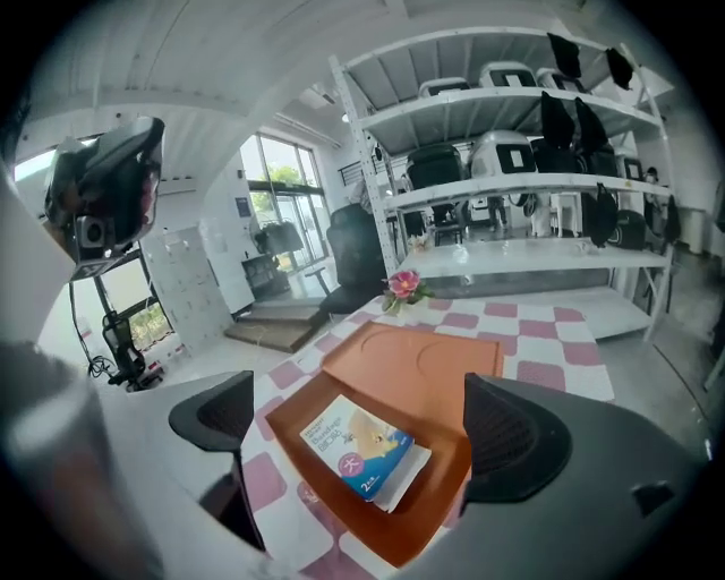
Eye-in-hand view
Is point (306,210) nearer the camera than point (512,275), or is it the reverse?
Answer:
Point (512,275)
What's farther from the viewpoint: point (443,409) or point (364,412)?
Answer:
Point (364,412)
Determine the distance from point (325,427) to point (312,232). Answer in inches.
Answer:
~218.4 in
